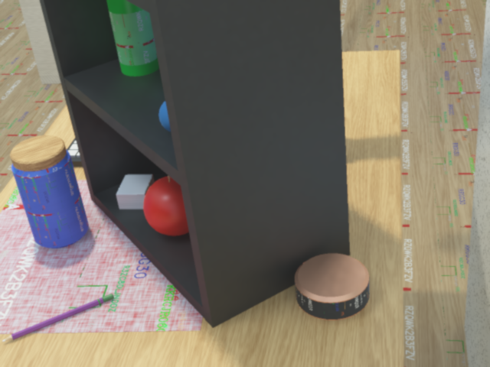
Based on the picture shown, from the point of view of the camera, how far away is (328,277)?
87.8cm

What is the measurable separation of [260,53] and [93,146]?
1.311 feet

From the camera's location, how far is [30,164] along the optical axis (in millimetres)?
963

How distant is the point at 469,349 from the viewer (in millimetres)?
1695

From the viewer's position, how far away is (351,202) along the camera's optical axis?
41.60 inches

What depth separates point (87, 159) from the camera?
1079 mm

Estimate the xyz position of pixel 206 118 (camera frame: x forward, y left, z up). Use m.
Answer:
(0.751, 0.038, 0.063)

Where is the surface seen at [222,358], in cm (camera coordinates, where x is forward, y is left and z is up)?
(83.8, 2.5, -19.1)

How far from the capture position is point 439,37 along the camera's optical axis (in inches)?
126.87

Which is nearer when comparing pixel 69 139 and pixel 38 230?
pixel 38 230

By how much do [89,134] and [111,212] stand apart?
112 millimetres

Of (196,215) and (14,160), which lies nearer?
(196,215)

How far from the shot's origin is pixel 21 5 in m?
3.053

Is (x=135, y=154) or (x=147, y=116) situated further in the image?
(x=135, y=154)

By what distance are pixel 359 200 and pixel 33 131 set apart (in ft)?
6.811

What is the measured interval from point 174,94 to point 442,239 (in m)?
1.529

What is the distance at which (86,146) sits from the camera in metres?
1.070
